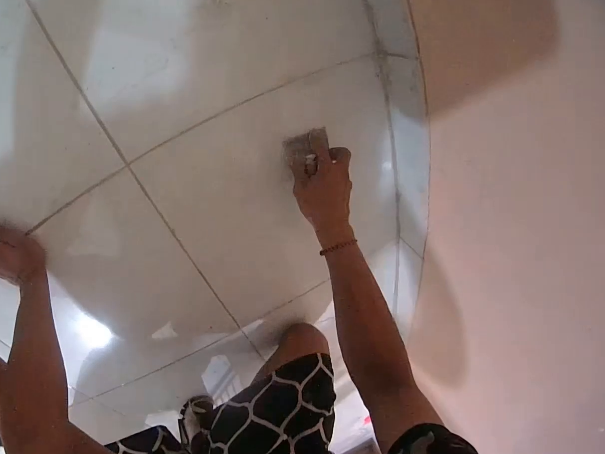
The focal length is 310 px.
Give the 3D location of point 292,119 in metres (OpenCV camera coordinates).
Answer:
(-0.008, -0.149, 0.412)

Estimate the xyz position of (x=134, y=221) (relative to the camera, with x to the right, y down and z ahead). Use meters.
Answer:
(-0.316, -0.014, 0.522)

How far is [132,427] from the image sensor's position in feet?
1.959

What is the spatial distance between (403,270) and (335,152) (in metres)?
0.435

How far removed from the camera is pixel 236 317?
1.888 feet

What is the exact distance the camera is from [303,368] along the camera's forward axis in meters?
0.553

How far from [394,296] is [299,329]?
0.335 m

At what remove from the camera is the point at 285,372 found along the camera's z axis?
1.794ft

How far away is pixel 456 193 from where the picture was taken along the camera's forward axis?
0.444m

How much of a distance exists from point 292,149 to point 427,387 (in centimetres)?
86.0

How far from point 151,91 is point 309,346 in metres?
0.540

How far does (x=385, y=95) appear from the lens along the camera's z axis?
0.467 m

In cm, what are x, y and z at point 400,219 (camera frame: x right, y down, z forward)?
(21.6, -1.9, 64.9)

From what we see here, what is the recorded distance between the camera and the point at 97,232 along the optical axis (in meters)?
0.513

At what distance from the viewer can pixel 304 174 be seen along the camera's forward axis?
1.362 ft

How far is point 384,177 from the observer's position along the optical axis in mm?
573
